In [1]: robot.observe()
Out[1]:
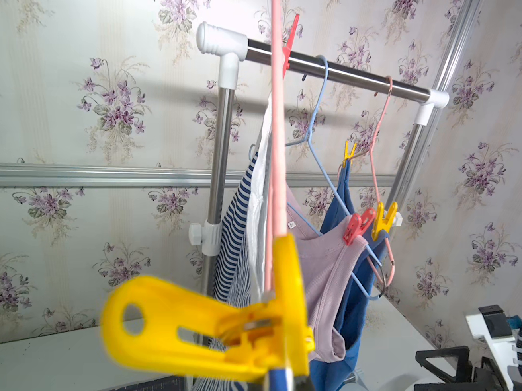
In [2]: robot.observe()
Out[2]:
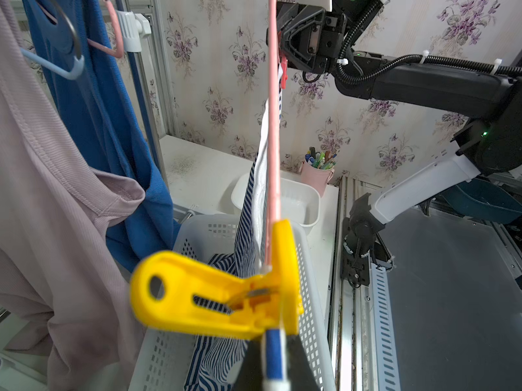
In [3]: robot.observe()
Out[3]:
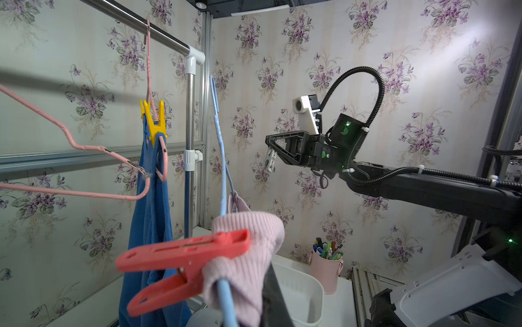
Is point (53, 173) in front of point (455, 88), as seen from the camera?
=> yes
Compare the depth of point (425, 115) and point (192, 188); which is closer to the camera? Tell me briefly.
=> I'd say point (192, 188).
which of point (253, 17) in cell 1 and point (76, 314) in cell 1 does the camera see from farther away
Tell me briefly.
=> Farther: point (76, 314) in cell 1
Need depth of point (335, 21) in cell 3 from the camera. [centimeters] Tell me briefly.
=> Maybe 66.8 centimetres.
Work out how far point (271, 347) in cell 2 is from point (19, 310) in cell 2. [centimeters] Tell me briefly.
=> They're about 48.6 centimetres apart.
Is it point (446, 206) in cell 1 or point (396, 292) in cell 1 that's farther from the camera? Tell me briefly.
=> That's point (396, 292) in cell 1.
